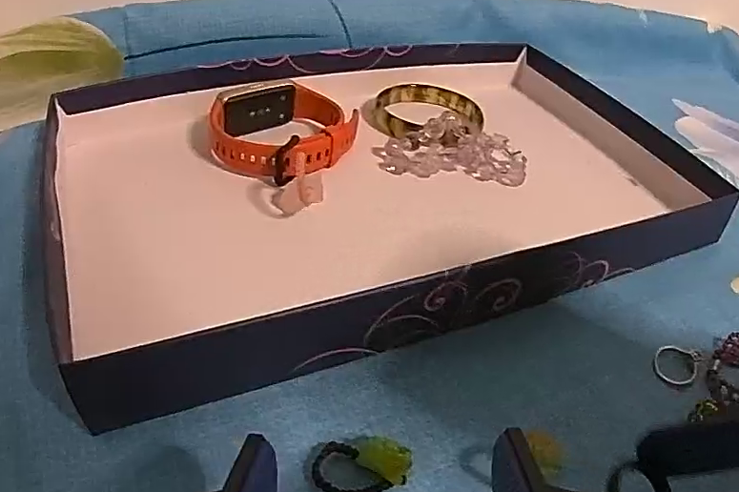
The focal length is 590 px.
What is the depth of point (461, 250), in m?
0.237
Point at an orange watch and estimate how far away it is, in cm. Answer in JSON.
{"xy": [252, 111], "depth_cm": 27.7}
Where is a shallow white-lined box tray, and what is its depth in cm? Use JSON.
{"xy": [188, 296], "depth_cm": 19.9}
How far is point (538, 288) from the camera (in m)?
0.210
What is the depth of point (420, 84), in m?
0.329
